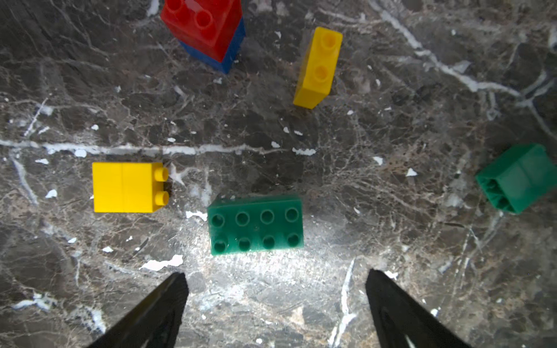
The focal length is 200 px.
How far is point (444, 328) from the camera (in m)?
0.06
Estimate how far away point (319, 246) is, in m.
0.15
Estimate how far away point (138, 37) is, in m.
0.14
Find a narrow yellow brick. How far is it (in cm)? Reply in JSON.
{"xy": [318, 68], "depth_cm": 10.6}
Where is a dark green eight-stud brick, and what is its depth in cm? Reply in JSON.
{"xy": [256, 224], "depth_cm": 12.7}
